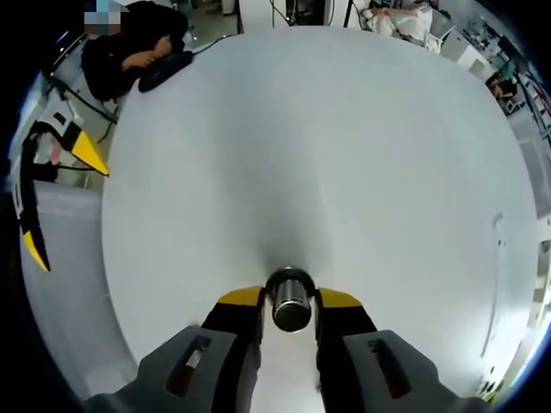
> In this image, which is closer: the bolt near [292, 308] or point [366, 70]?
The bolt near [292, 308].
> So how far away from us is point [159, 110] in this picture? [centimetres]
18.6 centimetres.
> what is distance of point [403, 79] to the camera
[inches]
7.2 inches.
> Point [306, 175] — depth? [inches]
6.2 inches.
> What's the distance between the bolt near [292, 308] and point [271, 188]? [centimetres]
10.2 centimetres.
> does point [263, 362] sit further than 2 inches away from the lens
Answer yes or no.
Yes.
